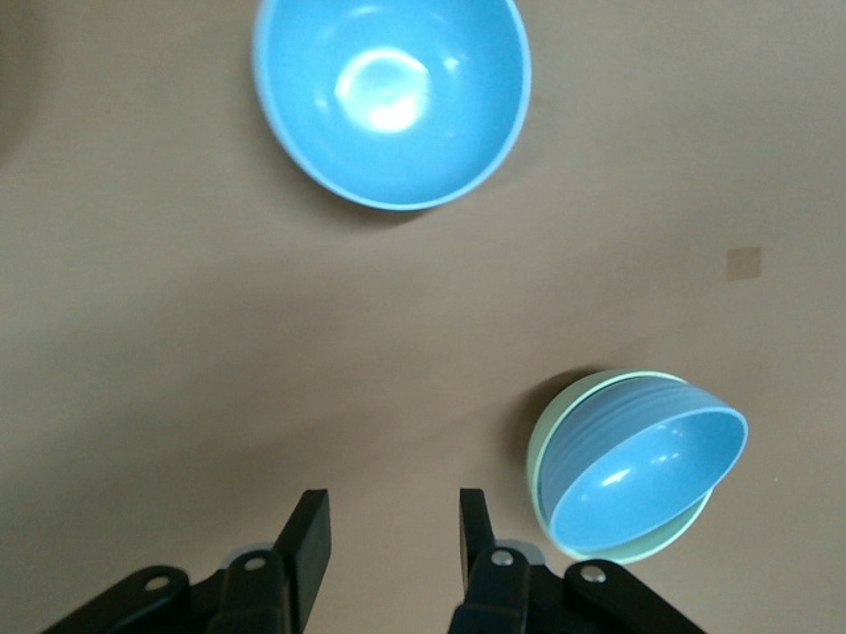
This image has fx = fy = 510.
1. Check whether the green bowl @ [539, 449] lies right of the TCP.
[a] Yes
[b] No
a
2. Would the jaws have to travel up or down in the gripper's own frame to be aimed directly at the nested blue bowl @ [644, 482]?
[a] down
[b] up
a
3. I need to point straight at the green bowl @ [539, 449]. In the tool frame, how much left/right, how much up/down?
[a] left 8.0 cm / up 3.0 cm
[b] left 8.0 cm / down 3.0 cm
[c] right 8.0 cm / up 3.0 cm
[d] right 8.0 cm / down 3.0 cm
d
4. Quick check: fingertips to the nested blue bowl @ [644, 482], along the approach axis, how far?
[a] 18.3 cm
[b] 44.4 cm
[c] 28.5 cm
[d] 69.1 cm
a
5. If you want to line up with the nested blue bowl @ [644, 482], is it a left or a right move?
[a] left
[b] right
b
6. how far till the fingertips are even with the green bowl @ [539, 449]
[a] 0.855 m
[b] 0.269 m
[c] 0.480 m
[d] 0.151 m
d
